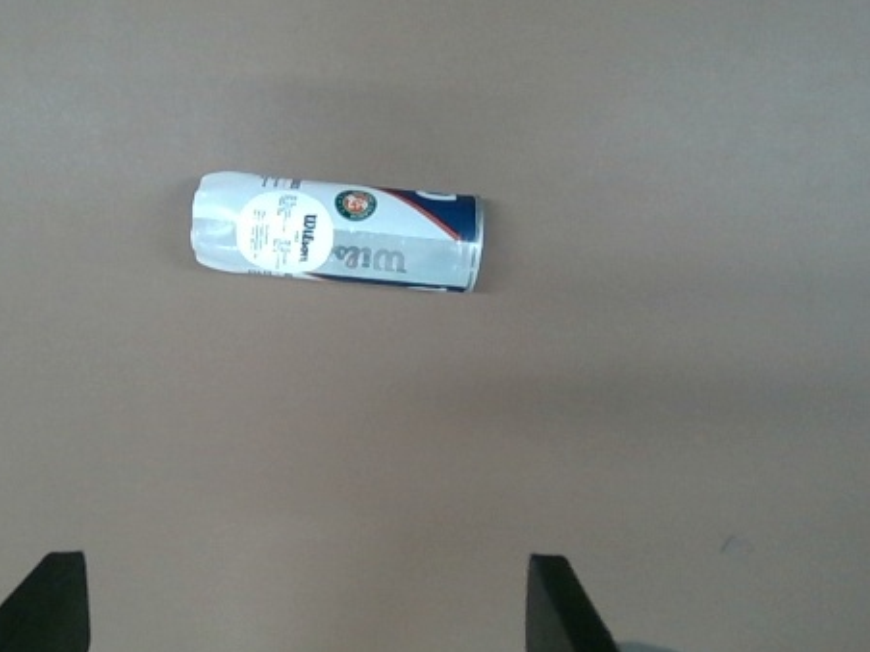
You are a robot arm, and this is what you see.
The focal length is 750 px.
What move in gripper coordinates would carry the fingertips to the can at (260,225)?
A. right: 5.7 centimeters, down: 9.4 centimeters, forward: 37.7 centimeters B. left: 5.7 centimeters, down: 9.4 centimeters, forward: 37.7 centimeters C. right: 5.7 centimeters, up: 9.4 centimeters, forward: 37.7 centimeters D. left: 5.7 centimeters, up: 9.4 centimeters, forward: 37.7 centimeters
D
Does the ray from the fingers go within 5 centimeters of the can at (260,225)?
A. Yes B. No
B
